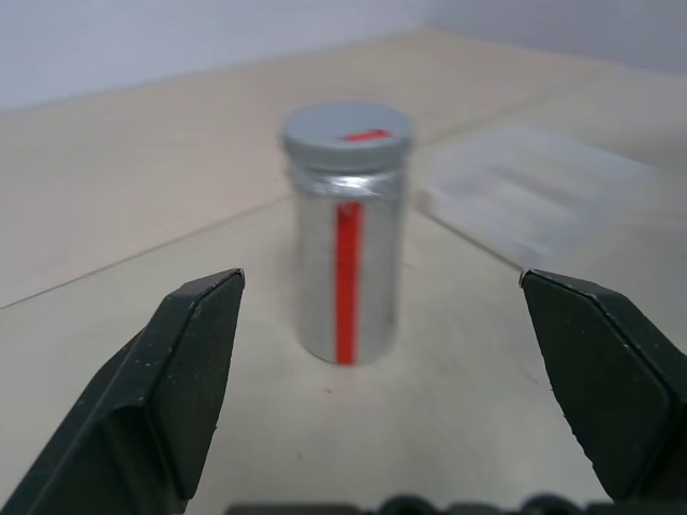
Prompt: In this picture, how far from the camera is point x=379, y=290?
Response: 175 millimeters, roughly.

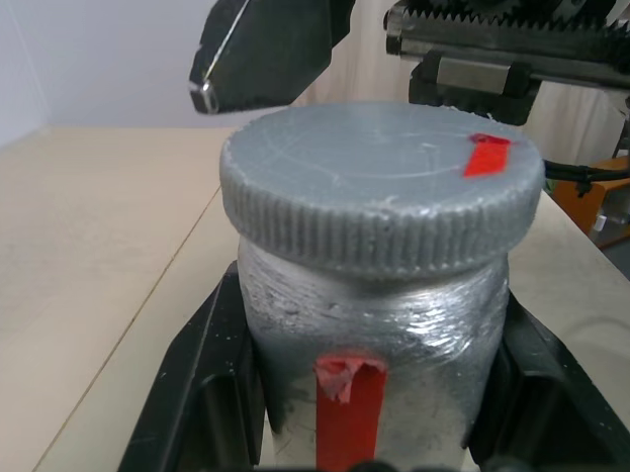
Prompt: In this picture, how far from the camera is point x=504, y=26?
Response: 94 millimeters, roughly.

